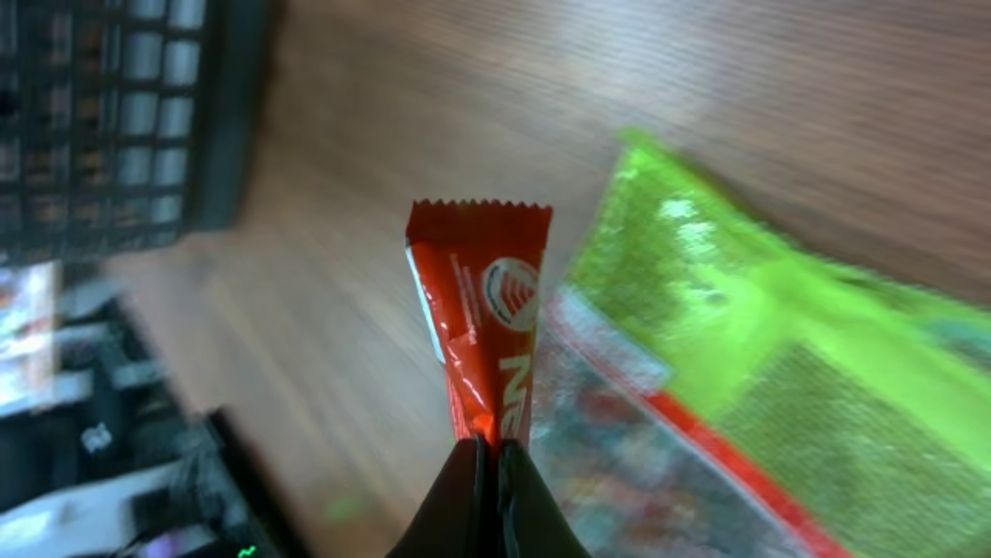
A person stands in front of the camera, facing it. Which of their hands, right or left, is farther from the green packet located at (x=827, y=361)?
right
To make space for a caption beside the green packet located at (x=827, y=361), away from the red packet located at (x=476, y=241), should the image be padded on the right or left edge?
right
